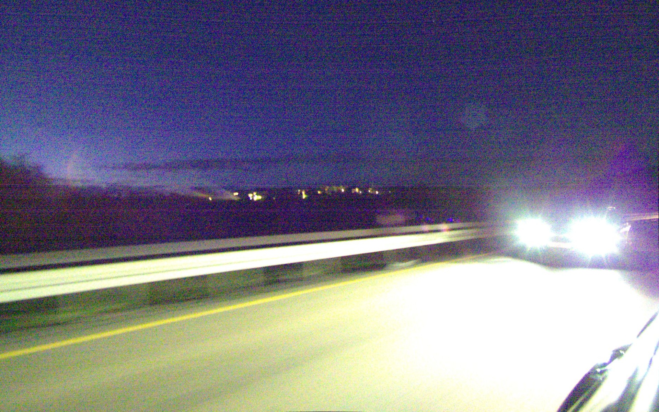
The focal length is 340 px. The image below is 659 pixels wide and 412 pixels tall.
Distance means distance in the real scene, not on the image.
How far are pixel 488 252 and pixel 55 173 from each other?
14029 millimetres

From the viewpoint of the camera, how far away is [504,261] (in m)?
8.81

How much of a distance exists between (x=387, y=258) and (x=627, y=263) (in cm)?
592

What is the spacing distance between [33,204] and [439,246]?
1307 centimetres

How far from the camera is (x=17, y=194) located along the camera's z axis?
1029 centimetres

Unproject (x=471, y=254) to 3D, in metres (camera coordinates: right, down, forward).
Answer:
(4.25, 1.47, 9.85)

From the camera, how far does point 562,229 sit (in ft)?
29.6

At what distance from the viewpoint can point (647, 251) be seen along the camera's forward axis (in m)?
10.5

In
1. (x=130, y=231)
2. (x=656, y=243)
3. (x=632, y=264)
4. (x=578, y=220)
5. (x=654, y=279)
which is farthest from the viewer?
(x=656, y=243)

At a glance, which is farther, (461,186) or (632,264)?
(461,186)

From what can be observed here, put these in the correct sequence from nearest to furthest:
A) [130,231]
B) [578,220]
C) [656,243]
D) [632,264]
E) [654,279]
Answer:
[654,279]
[632,264]
[578,220]
[130,231]
[656,243]

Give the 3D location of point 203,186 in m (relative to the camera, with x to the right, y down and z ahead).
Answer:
(-25.42, -3.15, 71.32)

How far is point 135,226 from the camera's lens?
11.2 meters

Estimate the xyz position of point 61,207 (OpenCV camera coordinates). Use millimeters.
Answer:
(-8257, 163, 10670)

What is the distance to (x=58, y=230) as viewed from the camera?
9882 mm

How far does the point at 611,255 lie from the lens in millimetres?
8627

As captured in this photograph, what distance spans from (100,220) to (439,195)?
40.6 meters

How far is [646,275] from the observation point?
23.4 feet

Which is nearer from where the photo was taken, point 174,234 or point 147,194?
point 174,234

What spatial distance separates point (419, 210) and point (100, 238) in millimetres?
38654

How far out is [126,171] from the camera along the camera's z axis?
34512 mm

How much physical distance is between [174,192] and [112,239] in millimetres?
63278
